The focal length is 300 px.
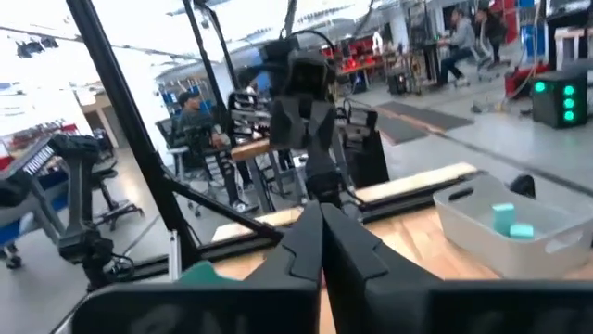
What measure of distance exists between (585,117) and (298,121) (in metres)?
3.770

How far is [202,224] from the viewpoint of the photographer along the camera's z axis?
9.132 ft

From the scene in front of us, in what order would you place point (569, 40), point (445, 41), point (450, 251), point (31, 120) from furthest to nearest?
1. point (445, 41)
2. point (31, 120)
3. point (569, 40)
4. point (450, 251)

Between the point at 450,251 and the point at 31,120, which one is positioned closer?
the point at 450,251

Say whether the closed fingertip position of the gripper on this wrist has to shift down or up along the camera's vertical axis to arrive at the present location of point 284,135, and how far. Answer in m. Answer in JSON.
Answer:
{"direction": "up", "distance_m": 0.052}

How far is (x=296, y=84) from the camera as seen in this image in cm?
38.7

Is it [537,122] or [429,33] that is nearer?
[537,122]

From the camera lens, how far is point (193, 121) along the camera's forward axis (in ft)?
6.938

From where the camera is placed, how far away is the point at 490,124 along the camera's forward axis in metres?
3.502

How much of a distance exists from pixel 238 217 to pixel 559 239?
0.564 m

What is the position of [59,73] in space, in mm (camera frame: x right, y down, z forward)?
(-3170, -1214, 3984)

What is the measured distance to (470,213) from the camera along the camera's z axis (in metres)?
0.582

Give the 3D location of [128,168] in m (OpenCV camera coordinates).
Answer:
(-2.388, 0.060, 4.254)

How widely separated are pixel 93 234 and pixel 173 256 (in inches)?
8.96

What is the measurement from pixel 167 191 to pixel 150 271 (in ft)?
0.730

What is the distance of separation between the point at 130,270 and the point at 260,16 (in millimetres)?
4574

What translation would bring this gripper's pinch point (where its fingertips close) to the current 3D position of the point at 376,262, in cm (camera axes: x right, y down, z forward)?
(0.7, 0.2, -4.5)

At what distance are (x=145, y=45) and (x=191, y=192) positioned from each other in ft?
14.120

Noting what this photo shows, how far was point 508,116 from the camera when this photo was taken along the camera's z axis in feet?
11.829

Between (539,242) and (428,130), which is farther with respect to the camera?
(428,130)

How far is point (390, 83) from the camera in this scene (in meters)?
5.457

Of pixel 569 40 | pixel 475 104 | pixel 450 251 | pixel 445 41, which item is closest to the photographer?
pixel 450 251

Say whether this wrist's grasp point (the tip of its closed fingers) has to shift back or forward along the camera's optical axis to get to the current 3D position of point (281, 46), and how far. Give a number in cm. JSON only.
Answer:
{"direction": "forward", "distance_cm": 31.1}

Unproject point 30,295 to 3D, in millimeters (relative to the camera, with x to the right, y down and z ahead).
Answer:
(-2301, 1139, 2575)

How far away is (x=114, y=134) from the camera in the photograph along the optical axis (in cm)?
430.5

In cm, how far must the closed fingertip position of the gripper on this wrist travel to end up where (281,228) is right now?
62.2

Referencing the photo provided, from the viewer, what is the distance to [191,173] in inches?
85.75
